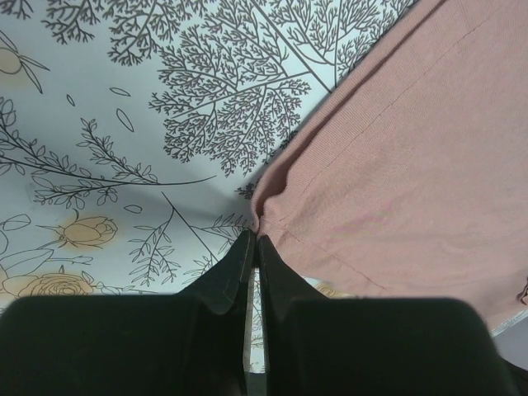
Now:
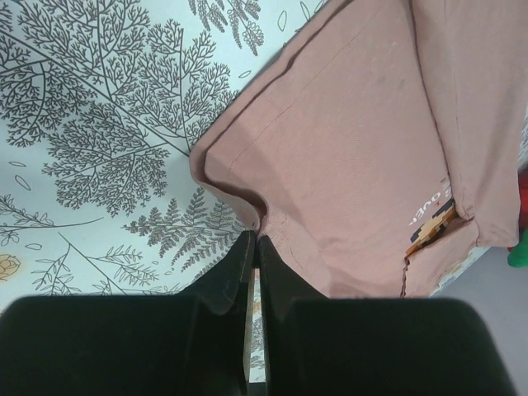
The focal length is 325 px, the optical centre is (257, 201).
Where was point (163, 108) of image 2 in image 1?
[315, 14]
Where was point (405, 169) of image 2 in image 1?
out of view
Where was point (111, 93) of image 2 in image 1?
out of view
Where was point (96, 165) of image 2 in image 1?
[217, 100]
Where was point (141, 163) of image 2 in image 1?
[272, 101]
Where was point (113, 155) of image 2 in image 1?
[239, 86]
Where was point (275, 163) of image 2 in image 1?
[436, 113]
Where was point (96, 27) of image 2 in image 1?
out of view
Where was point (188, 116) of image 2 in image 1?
[345, 31]
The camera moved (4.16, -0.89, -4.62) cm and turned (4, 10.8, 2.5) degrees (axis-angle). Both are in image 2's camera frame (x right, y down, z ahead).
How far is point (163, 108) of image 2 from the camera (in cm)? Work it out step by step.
Same point in image 1: (315, 14)
Lens distortion: small
Without the rotation = (315, 14) rotated by (-4, -10.8, -2.5) degrees = (245, 44)
Shift in x = 245 − 163 = 82 px
Pixels from centre = 245 − 257 = -12 px
Depth = (focal length × move right − pixels from centre × move ahead) / shift = (325 × 4.16 − (-12) × (-4.62)) / 82 = (1352 − 55.44) / 82 = 1296.56 / 82 = 15.8 cm
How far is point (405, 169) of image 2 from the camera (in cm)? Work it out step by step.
Same point in image 1: out of view, so can't triangulate
Depth ≈ 30.7 cm
